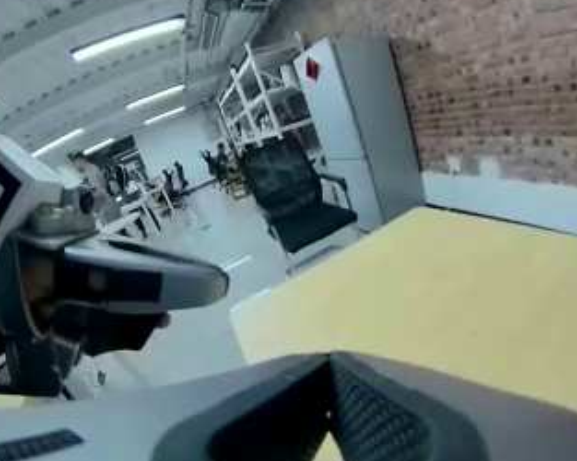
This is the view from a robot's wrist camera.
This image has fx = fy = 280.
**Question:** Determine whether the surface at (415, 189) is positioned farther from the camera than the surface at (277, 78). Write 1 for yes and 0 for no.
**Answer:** 0

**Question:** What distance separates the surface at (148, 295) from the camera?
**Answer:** 17 cm

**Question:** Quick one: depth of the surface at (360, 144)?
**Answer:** 172 cm

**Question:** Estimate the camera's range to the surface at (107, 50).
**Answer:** 289 cm

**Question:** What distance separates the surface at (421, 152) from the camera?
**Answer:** 195 cm

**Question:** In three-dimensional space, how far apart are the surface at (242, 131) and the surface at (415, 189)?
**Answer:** 304 cm

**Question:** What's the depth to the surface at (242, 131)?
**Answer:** 420 cm

